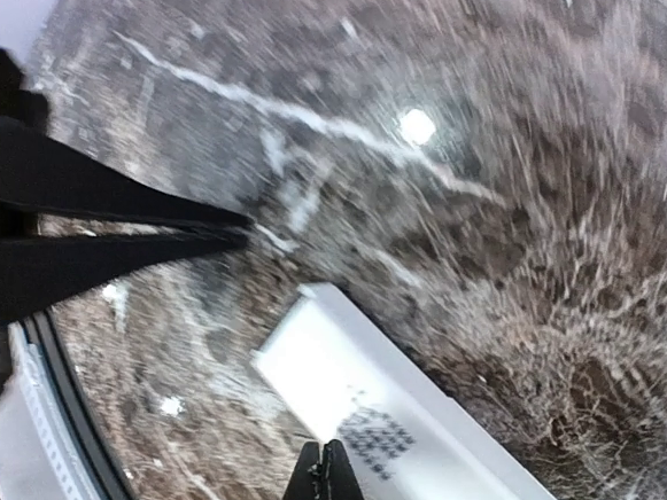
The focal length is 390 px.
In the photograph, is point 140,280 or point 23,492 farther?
point 23,492

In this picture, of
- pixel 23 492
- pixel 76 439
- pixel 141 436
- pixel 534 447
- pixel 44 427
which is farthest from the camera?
pixel 23 492

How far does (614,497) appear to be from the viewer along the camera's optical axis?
0.08 meters

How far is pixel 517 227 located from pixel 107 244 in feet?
0.36

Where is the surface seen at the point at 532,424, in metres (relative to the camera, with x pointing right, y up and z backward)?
(0.058, -0.051, -0.097)

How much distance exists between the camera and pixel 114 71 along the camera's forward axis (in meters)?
0.22

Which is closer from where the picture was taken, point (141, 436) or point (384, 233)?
point (384, 233)

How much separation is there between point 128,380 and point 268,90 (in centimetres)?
16.5

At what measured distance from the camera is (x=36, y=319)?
0.841 ft

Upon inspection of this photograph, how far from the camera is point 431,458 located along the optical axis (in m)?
0.09

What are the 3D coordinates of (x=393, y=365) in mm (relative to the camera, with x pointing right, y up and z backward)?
(17, -32, -105)

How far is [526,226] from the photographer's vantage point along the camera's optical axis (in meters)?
0.10

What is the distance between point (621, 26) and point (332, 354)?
13.7cm

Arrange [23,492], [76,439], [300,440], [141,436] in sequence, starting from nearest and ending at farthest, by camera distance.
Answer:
1. [300,440]
2. [141,436]
3. [76,439]
4. [23,492]

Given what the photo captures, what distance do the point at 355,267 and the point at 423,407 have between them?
0.05m

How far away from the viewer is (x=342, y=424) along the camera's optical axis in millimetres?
98

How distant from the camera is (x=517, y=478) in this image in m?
0.09

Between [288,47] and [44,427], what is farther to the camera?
[44,427]

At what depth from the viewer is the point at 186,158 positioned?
172 millimetres

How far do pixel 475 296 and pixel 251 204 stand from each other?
0.09 metres

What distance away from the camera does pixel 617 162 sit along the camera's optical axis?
0.09 m

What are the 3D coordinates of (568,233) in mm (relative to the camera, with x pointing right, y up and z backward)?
(66, 5, -97)

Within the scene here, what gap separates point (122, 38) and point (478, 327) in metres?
0.28
